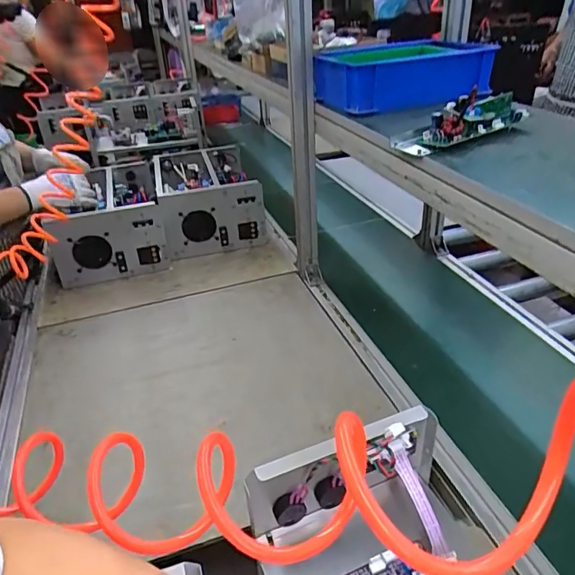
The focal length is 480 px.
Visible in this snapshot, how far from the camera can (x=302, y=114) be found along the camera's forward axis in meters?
0.909

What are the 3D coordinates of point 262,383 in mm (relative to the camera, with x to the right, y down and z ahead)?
(-46, 178, 902)

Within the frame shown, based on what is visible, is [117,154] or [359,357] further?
[117,154]

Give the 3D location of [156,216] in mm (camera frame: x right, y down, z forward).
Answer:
(-316, -171, 1167)

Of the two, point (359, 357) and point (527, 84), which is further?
point (527, 84)

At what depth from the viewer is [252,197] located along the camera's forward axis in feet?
4.094

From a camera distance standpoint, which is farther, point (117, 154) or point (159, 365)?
point (117, 154)

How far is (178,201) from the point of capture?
1.177 meters

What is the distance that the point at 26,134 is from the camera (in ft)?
6.919

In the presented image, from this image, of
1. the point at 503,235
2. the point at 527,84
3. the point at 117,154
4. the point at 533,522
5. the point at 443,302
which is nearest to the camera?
the point at 533,522

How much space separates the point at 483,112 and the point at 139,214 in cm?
77.8

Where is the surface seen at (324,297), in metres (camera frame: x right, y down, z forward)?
(0.084, 0.022, 1.091)

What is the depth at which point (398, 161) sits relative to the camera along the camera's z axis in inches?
26.90

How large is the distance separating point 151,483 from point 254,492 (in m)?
0.491

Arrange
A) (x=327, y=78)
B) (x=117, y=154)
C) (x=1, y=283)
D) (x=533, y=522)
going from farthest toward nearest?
1. (x=117, y=154)
2. (x=1, y=283)
3. (x=327, y=78)
4. (x=533, y=522)

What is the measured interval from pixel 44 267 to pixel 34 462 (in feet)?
1.919

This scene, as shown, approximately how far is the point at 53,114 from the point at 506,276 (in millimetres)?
1542

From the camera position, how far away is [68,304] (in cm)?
112.5

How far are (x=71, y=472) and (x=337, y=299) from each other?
2.022ft

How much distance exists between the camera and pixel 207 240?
49.87 inches

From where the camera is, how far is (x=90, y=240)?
114.6 cm

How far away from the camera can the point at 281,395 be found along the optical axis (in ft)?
2.910

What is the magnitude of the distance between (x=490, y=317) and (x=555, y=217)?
546 mm
